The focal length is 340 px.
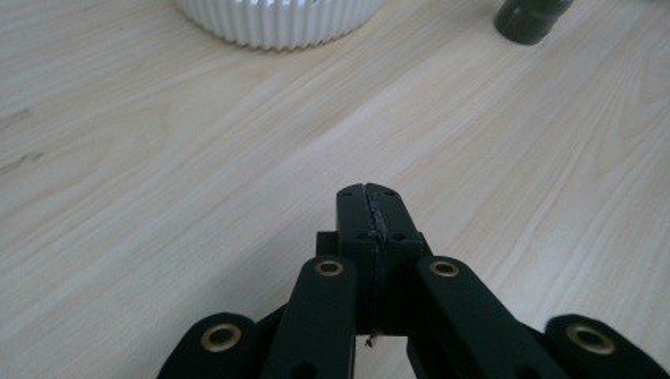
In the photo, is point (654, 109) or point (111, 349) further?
point (654, 109)

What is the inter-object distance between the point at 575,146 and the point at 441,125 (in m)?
0.081

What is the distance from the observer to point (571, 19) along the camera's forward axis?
10.22 inches

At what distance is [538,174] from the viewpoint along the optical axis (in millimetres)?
183

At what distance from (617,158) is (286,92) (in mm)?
194

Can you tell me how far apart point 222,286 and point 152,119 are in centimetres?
9.2

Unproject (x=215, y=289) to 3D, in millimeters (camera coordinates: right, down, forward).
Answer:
(-47, 40, 135)

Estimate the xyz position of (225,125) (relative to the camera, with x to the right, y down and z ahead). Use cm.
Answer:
(-5.5, -3.2, 17.2)

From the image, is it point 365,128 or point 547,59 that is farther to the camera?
point 547,59

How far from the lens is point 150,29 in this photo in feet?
0.649

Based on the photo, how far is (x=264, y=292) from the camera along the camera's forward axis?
13.7 cm

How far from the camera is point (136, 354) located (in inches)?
4.78

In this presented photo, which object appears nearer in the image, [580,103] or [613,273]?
[613,273]

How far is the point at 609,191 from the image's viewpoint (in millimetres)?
184

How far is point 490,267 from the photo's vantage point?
0.155m

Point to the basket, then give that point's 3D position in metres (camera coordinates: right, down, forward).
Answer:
(277, 19), at (-0.029, -0.088, 0.176)

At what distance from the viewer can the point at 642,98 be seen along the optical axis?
0.225 m

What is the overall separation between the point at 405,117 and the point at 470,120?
3.9 cm

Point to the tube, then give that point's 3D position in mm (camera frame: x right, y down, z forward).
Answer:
(531, 18), at (129, -111, 220)
